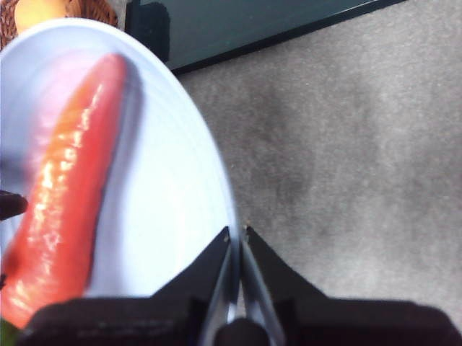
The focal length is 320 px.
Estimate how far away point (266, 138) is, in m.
0.224
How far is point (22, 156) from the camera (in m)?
0.197
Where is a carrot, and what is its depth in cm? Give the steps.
Position in the image: (66, 195)
Edges: (33, 184), (101, 198)
Apparent size = sqrt((101 - 33)^2 + (198 - 184)^2) = 69 px
True size: about 3.6 cm
Depth = focal length * true size / apparent size = 320 * 3.6 / 69 = 16.7 cm
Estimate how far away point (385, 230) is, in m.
0.172
